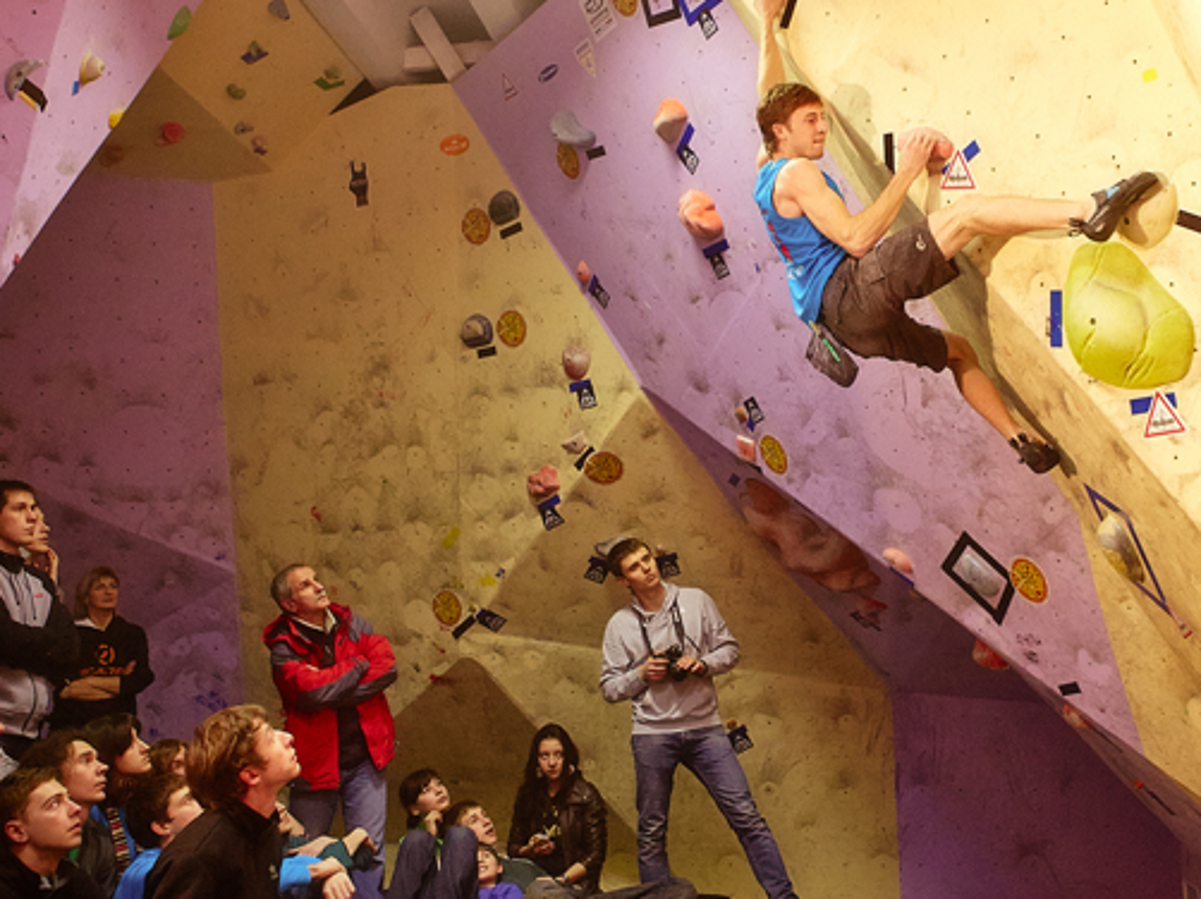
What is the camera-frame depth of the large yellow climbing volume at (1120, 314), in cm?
267.8
